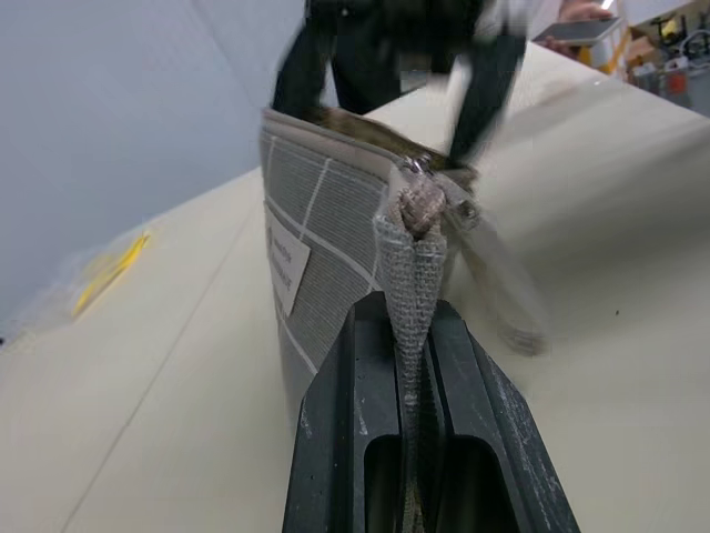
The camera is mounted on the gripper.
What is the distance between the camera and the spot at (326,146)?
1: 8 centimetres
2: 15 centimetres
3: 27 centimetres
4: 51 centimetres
2
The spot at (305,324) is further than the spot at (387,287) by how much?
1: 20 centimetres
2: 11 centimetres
2
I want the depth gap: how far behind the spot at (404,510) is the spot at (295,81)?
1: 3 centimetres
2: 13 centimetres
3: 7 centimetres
2
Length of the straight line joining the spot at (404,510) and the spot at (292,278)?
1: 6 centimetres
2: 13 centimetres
2
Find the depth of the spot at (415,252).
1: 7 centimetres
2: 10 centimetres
1
